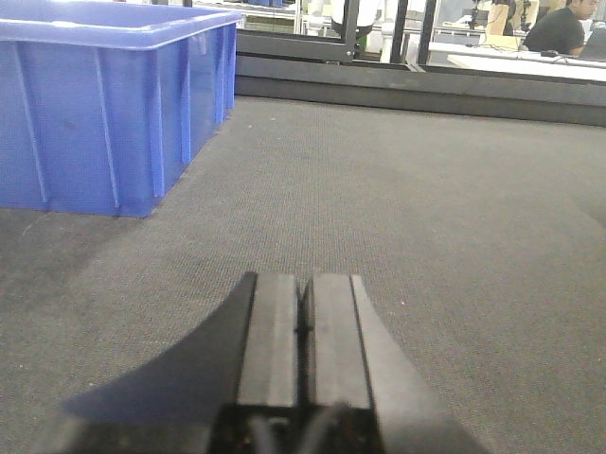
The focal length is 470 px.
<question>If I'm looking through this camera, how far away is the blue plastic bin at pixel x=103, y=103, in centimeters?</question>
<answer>It's about 38.5 centimeters away.</answer>
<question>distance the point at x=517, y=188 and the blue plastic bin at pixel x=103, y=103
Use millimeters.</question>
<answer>My estimate is 493 millimeters.</answer>
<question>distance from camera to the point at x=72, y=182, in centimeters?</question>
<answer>42.4 centimeters or so.</answer>
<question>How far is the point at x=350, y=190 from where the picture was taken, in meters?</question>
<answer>Roughly 0.546 meters from the viewpoint.</answer>
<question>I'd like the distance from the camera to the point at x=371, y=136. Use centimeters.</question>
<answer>76.2 centimeters, roughly.</answer>
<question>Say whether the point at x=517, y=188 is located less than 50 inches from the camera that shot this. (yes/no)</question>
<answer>yes</answer>
